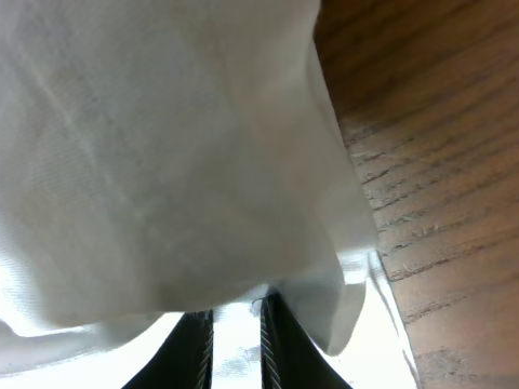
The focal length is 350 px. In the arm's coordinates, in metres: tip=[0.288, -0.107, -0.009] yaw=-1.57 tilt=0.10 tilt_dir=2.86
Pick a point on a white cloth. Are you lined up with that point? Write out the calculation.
White cloth: pixel (127, 185)
Going straight down, the gripper lands at: (235, 313)
Offset right in the picture ≈ -0.023 m
Offset up in the picture ≈ 0.041 m
Picture right, in the arm's axes = (cos(yaw), sin(yaw)) = (cos(-1.57), sin(-1.57)) = (0.001, -1.000)
Picture up, in the arm's axes = (-sin(yaw), cos(yaw)) = (1.000, 0.001)
Move = offset right * picture right + offset up * picture up = -0.023 * (0.001, -1.000) + 0.041 * (1.000, 0.001) = (0.041, 0.023) m
Target = tip + move = (0.288, -0.107) + (0.041, 0.023) = (0.329, -0.084) m
Distance to move = sqrt(0.041^2 + 0.023^2) = 0.047 m
Lined up (within 0.02 m)? 0.047 >= 0.02, so no
